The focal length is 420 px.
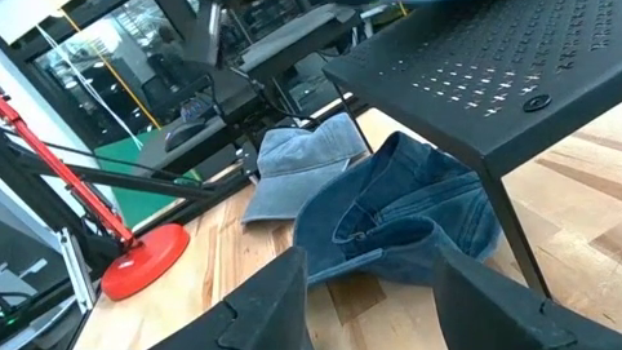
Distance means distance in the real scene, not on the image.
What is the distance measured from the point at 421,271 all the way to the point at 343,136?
329 millimetres

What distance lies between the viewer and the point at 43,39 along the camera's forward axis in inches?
141.21

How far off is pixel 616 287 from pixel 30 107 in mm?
4050

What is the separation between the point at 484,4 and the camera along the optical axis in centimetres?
29.7

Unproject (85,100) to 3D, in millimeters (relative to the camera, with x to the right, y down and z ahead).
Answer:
(-1933, -642, 3706)

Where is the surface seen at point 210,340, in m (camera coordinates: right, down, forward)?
(-0.014, 0.024, 0.060)

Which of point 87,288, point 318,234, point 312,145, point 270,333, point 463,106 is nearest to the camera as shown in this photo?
point 270,333

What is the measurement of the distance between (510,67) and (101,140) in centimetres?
408.1

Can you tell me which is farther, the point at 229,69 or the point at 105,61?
the point at 105,61

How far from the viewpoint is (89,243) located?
2.399 ft

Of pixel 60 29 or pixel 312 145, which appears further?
pixel 60 29

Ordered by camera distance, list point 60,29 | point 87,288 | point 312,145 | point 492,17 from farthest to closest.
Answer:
point 60,29, point 87,288, point 312,145, point 492,17

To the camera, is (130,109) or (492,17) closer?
(492,17)

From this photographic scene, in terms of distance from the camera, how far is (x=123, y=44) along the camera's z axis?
3.79 metres

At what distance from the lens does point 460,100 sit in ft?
0.60

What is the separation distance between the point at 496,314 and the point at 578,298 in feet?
0.74

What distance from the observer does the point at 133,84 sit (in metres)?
3.85

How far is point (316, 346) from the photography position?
333 mm

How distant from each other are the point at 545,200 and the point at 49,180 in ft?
2.45

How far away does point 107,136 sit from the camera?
379.7 cm

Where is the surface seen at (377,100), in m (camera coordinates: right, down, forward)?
(0.040, -0.044, 0.245)

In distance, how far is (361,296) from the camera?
1.164 ft

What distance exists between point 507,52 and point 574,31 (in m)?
0.03
